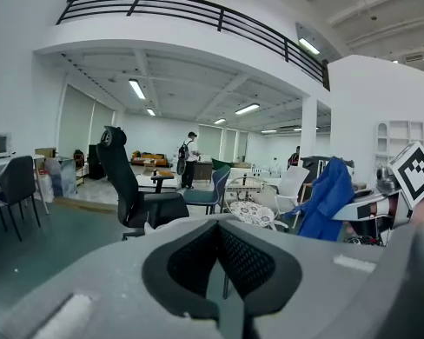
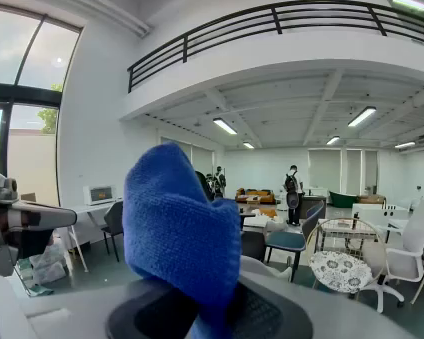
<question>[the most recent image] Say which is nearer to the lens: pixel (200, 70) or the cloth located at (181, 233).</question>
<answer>cloth located at (181, 233)</answer>
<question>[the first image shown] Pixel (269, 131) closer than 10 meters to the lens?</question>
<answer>Yep.</answer>
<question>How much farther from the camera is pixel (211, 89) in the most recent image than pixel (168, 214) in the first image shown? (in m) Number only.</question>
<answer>1.45</answer>
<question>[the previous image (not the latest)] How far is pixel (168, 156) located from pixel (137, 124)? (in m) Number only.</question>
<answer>1.97</answer>
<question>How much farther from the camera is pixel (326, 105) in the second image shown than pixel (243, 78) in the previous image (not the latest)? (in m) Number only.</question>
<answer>0.37</answer>
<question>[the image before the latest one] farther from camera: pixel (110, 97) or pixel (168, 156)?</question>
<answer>pixel (168, 156)</answer>
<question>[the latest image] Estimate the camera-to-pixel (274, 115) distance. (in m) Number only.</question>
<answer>3.69</answer>
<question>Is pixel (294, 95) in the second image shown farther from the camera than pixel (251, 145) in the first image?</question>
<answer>Nope.</answer>
